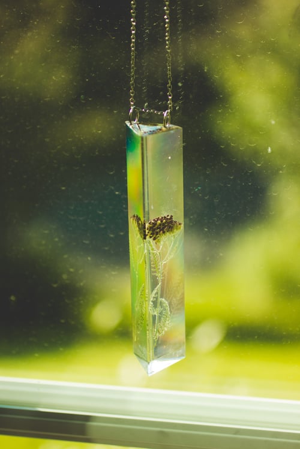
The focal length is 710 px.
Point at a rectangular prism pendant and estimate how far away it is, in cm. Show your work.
Pixel: (156, 242)
Opposite edges: (153, 125), (158, 370)
Size in the image = √((158 - 153)² + (370 - 125)²) = 245 px
Real size ≈ 10.2 cm
Distance = focal length · real size / size in the image = 710 · 10.2 / 245 = 29.6 cm
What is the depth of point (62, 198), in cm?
35.9
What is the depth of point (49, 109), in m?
0.347
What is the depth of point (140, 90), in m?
0.336
